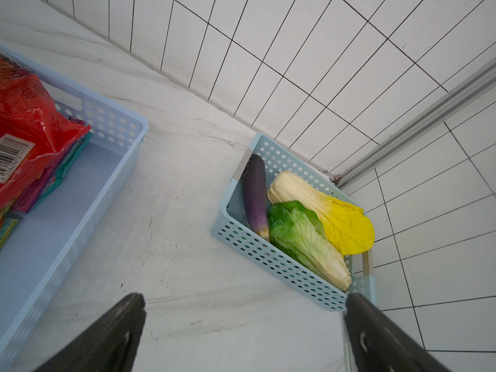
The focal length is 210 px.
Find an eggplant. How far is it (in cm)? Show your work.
Position in the image: (254, 173)
Edge pixels: (242, 198), (265, 197)
Apparent span = √((265 − 242)² + (198 − 197)²) = 23 px
Physical span ≈ 4.2 cm
Depth = focal length × physical span ÷ apparent span = 210 × 4.2 ÷ 23 = 38.3 cm
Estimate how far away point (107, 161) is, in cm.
33.1
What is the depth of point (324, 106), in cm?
51.3
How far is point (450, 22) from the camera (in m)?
0.361
